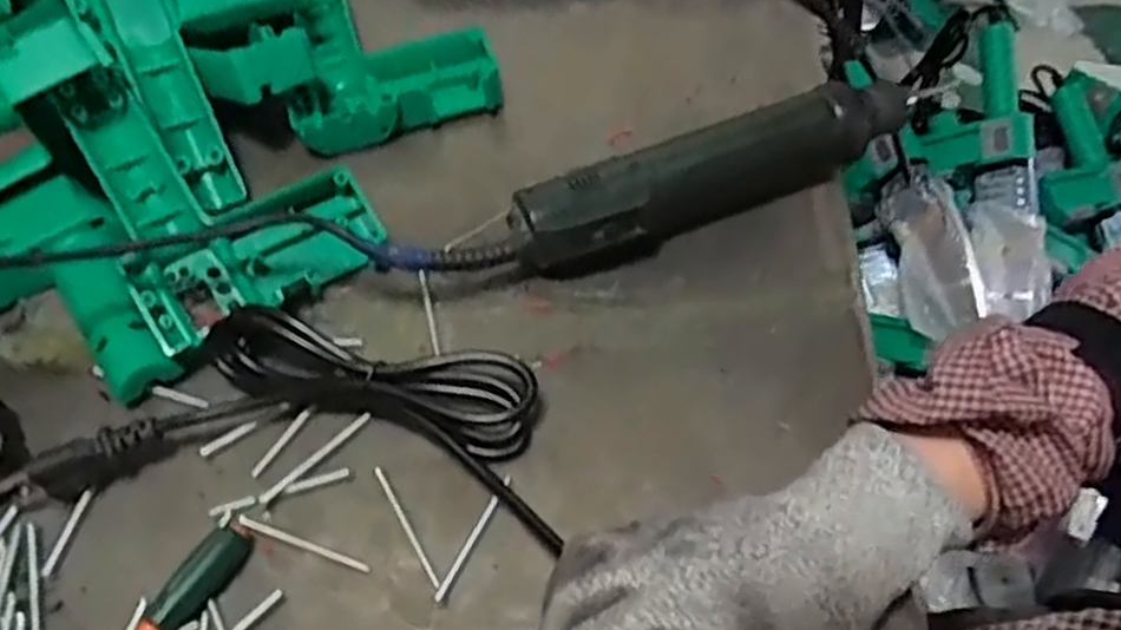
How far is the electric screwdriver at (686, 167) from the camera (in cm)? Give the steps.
Edges: (516, 242), (909, 108)
Actual span across the line of sight ≈ 21.2 cm
Span in the image = √((909 − 516)² + (242 − 108)²) = 415 px
Focal length ≈ 920 px
Distance from the camera = focal length × actual span ÷ span in the image = 920 × 21.2 ÷ 415 = 47.0 cm
